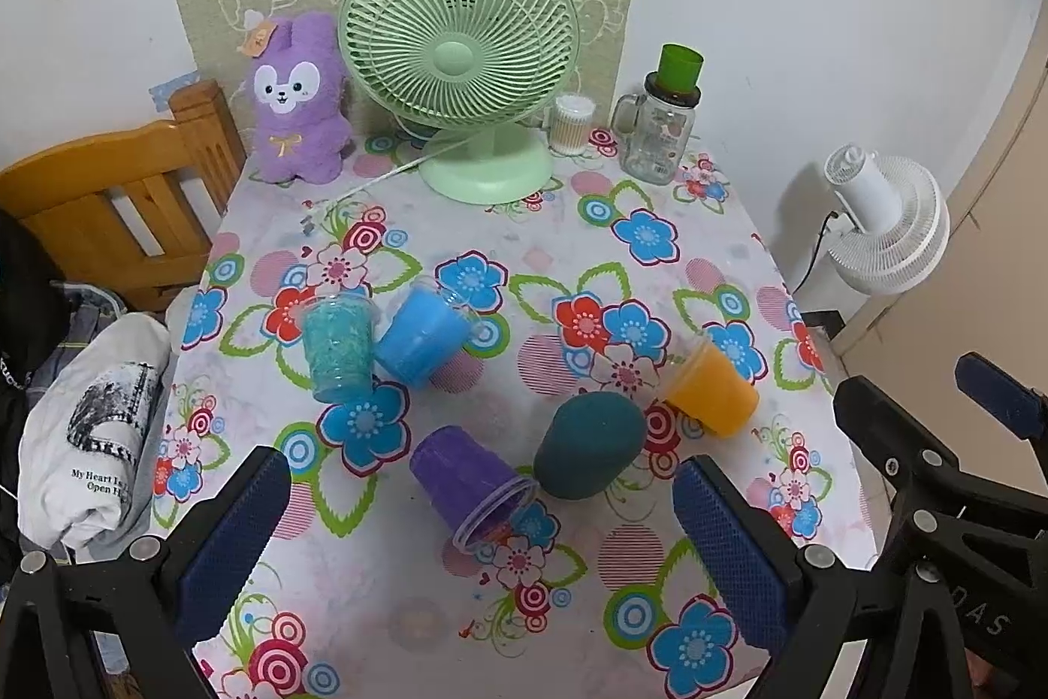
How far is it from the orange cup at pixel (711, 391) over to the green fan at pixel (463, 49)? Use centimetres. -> Around 35.3 cm.
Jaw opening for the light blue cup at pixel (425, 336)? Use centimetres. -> It measures about 7.6 cm.
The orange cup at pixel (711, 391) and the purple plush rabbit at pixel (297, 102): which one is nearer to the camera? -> Pretty sure it's the orange cup.
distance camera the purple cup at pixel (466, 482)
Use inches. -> 11.9 in, roughly.
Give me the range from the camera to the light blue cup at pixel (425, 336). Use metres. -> 0.377 m or so.
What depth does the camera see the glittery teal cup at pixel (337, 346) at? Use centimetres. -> Roughly 36.8 cm from the viewpoint.
